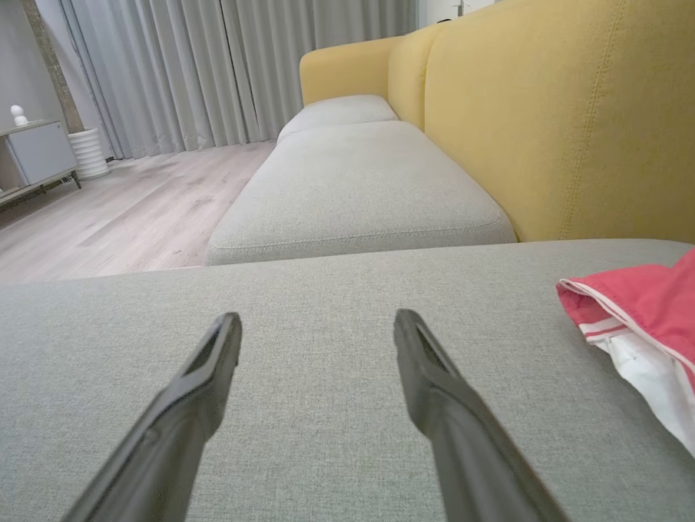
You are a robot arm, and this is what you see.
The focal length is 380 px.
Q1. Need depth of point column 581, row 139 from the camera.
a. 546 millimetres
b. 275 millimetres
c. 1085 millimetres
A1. a

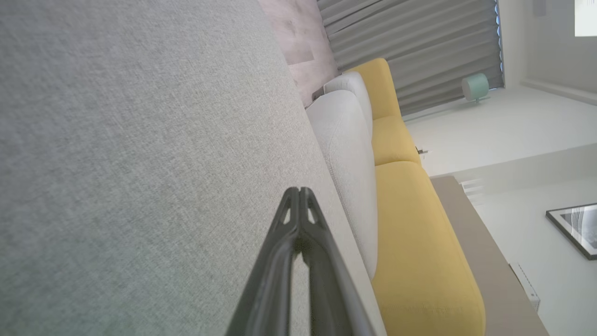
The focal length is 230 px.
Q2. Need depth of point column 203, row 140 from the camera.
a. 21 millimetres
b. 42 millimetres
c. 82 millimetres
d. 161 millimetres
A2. d

